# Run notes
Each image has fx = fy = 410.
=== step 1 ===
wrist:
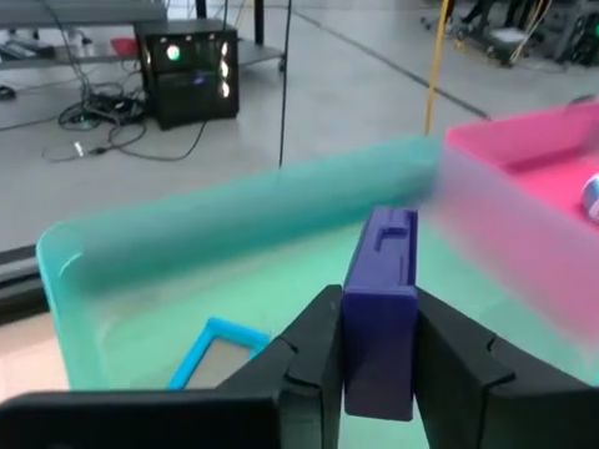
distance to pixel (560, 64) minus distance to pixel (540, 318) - 12.0 ft
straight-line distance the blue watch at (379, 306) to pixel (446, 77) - 11.9 ft
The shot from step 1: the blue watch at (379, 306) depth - 0.3 ft
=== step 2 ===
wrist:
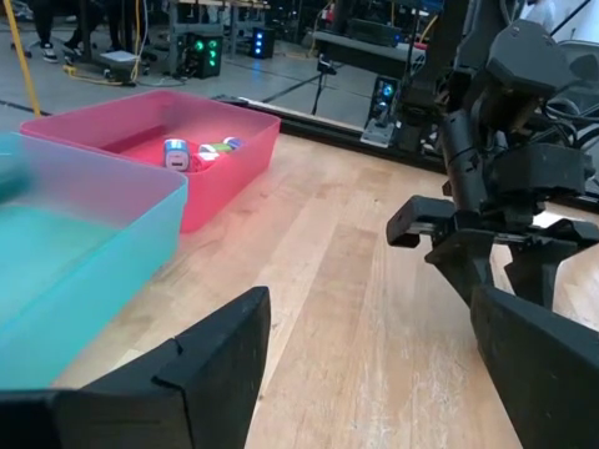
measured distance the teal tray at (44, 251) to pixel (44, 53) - 15.4 ft
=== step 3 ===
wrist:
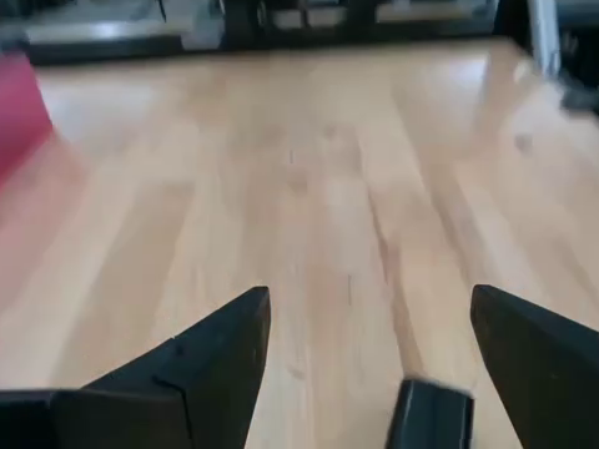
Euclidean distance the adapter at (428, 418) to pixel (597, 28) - 1.9 ft
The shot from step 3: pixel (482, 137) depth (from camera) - 1.2 ft
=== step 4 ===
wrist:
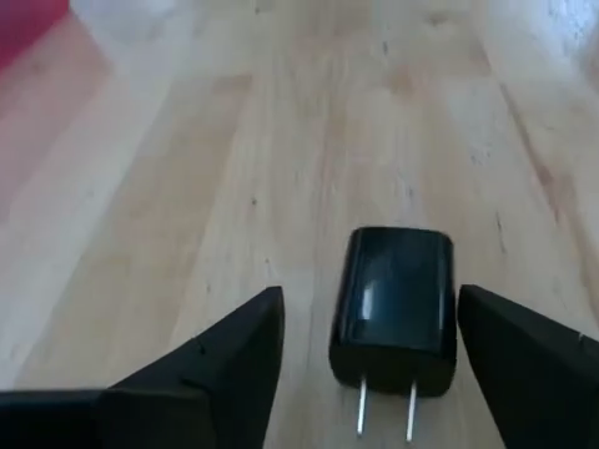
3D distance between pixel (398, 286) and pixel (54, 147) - 0.7 ft
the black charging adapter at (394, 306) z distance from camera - 0.3 ft
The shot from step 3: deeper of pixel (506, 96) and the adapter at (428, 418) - pixel (506, 96)
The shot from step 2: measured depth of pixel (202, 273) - 1.2 ft
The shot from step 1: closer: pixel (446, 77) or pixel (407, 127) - pixel (407, 127)
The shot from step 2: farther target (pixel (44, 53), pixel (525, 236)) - pixel (44, 53)
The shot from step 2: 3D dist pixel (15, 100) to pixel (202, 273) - 11.9 ft
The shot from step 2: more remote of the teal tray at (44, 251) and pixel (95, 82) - pixel (95, 82)
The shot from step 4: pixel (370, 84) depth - 0.8 ft
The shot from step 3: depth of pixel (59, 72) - 1.9 ft
